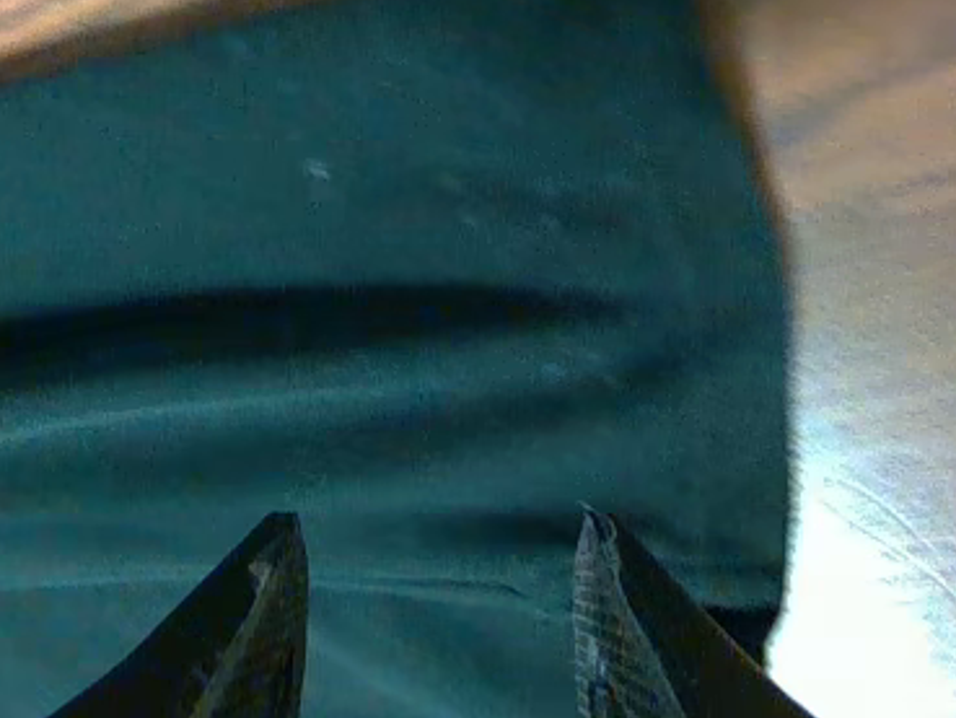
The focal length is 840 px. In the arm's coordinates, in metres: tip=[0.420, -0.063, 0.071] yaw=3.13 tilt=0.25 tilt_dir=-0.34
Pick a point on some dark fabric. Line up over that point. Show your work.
Dark fabric: at (327, 263)
Spot straight below the gripper: (537, 314)
Offset right in the picture ≈ -0.045 m
Offset up in the picture ≈ 0.006 m
Picture right, in the arm's axes = (cos(yaw), sin(yaw)) = (cos(3.13), sin(3.13)) = (-1.000, 0.012)
Picture up, in the arm's axes = (-sin(yaw), cos(yaw)) = (-0.012, -1.000)
Move = offset right × picture right + offset up × picture up = -0.045 × (-1.000, 0.012) + 0.006 × (-0.012, -1.000) = (0.045, -0.007) m
Goal = tip + move = (0.420, -0.063) + (0.045, -0.007) = (0.465, -0.070) m
Distance to move = √(0.045² + (-0.007)²) = 0.046 m
Lined up before moving (within 0.02 m)? 0.046 ≥ 0.02, so no
